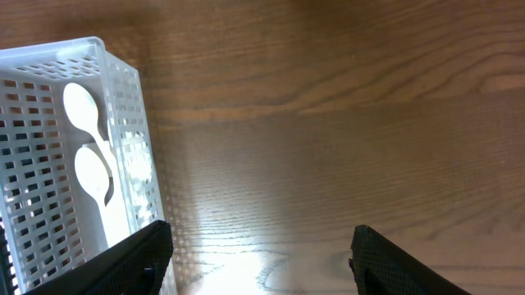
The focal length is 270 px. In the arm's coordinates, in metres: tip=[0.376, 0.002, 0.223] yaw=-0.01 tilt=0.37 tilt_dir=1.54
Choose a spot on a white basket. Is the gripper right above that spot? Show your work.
White basket: at (47, 209)
Where the gripper would land: (259, 163)
Gap right in the image: about -0.234 m
Gap up in the image: about -0.048 m
Image right, in the arm's axes = (cos(yaw), sin(yaw)) = (cos(-0.01), sin(-0.01)) = (1.000, -0.010)
Image up, in the arm's axes = (-sin(yaw), cos(yaw)) = (0.010, 1.000)
Move = gap right * image right + gap up * image up = -0.234 * (1.000, -0.010) + (-0.048) * (0.010, 1.000) = (-0.234, -0.046) m
Goal = tip + move = (0.376, 0.002) + (-0.234, -0.046) = (0.142, -0.044) m
Length of the move = sqrt((-0.234)^2 + (-0.046)^2) = 0.238 m
Lined up (within 0.02 m)? 0.238 >= 0.02, so no
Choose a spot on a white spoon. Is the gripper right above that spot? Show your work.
White spoon: at (79, 102)
Where the gripper would land: (259, 163)
Gap right in the image: about -0.215 m
Gap up in the image: about 0.072 m
Image right, in the arm's axes = (cos(yaw), sin(yaw)) = (cos(-0.01), sin(-0.01)) = (1.000, -0.010)
Image up, in the arm's axes = (-sin(yaw), cos(yaw)) = (0.010, 1.000)
Move = gap right * image right + gap up * image up = -0.215 * (1.000, -0.010) + 0.072 * (0.010, 1.000) = (-0.214, 0.074) m
Goal = tip + move = (0.376, 0.002) + (-0.214, 0.074) = (0.162, 0.076) m
Length of the move = sqrt((-0.214)^2 + 0.074^2) = 0.226 m
Lined up (within 0.02 m)? 0.226 >= 0.02, so no
